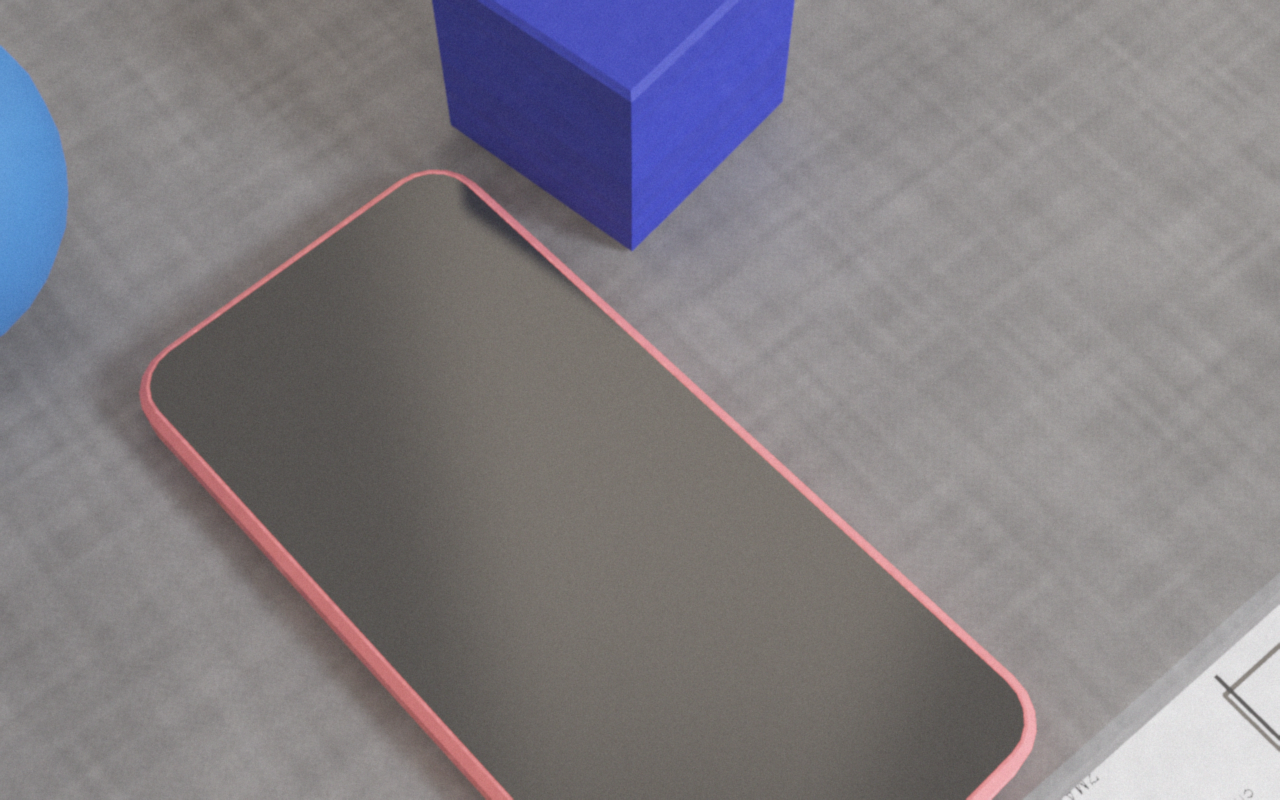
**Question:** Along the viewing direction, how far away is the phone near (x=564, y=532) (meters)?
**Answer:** 0.271 metres.

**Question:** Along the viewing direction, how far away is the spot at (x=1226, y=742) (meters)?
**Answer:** 1.190 metres.

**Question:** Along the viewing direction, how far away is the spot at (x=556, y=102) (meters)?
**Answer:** 0.285 metres.

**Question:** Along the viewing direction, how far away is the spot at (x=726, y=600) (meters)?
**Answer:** 0.265 metres.

